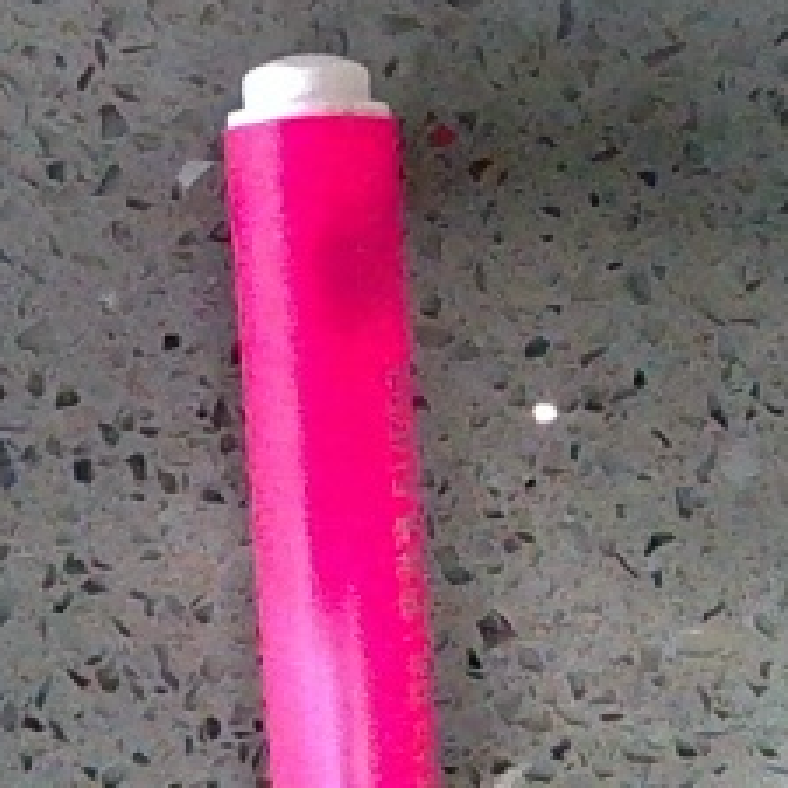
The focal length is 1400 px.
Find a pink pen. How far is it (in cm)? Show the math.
Pixel: (316, 197)
Edges: (257, 559), (422, 547)
Span in pixels = sqrt((422 - 257)^2 + (559 - 547)^2) = 165 px
True span: about 1.5 cm
Distance = focal length * true span / span in pixels = 1400 * 1.5 / 165 = 12.7 cm
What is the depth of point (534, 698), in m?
0.131
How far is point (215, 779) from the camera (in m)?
0.132
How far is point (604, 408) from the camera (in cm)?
13.1
